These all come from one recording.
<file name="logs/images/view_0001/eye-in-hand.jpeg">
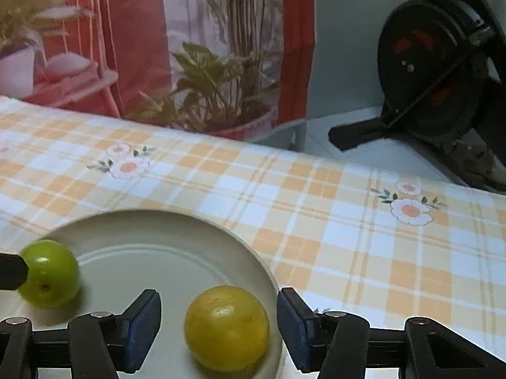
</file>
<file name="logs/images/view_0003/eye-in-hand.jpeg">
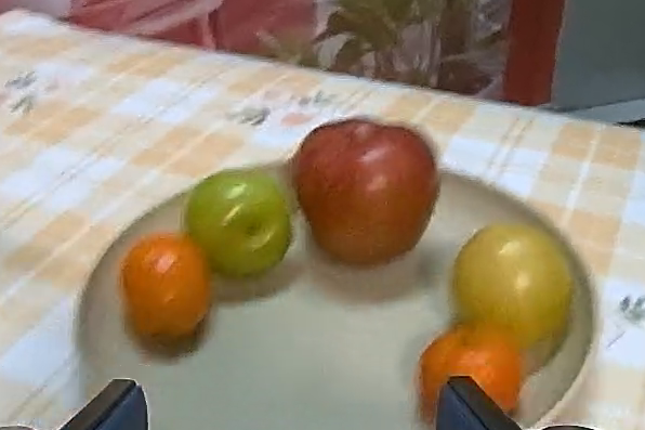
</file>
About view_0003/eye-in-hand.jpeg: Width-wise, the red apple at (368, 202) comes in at 2.3 inches.
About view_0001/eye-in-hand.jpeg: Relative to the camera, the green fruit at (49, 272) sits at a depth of 8.6 inches.
